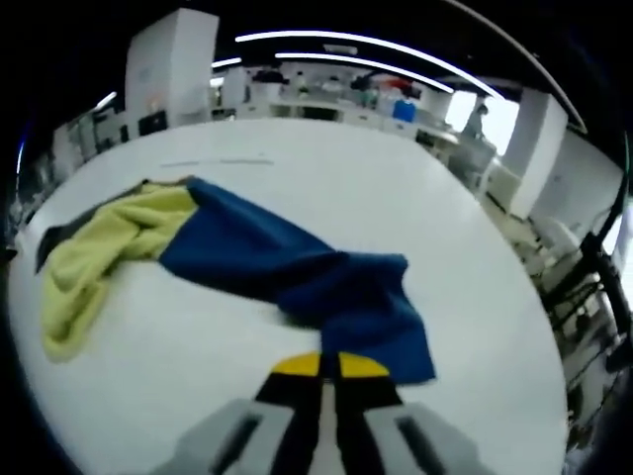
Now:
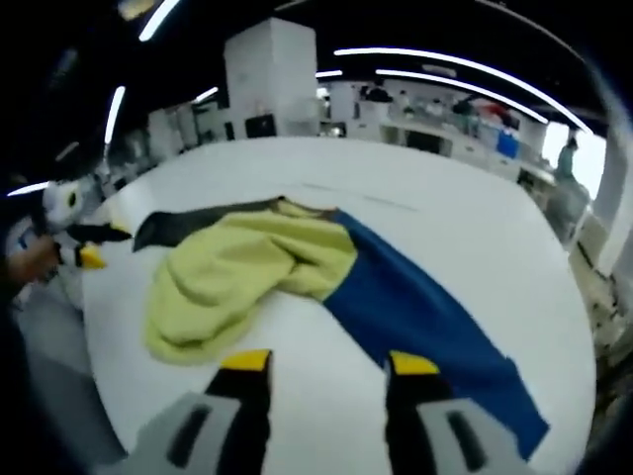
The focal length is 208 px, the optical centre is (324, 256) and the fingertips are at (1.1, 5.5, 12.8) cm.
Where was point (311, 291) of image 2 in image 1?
[148, 251]
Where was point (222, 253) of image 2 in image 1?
[80, 239]
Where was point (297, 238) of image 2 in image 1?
[141, 208]
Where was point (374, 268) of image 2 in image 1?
[217, 219]
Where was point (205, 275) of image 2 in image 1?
[68, 263]
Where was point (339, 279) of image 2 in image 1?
[173, 233]
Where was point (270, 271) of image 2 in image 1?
[115, 243]
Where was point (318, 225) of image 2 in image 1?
[165, 192]
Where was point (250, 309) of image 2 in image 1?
[99, 282]
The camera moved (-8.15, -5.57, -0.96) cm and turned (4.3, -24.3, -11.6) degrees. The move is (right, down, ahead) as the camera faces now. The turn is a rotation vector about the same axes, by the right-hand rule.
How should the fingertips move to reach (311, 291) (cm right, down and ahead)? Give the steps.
Match in image 1: (148, 251)
Lens distortion: too large to triangulate
Depth by eye ≈ 22.6 cm
Right of the camera = (x - centre x) × depth / focal length = (311 - 324) × 22.6 / 208 = -1.4 cm
Down from the camera = (y - centre y) × depth / focal length = (291 - 256) × 22.6 / 208 = 3.8 cm
Offset = (right, down, depth) - fingertips = (-1.4, 3.8, 22.6) - (1.1, 5.5, 12.8) = (-2.5, -1.7, 9.8) cm
Would the fingertips close on that exact spot? no
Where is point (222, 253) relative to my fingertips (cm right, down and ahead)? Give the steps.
Match in image 1: (80, 239)
Lens distortion: too large to triangulate
Depth by eye ≈ 22.2 cm
Right of the camera ≈ -11.9 cm
Down from the camera ≈ -0.4 cm
Offset = (right, down, depth) - fingertips = (-11.9, -0.4, 22.2) - (1.1, 5.5, 12.8) = (-13.0, -5.9, 9.4) cm
Would the fingertips close on that exact spot? no
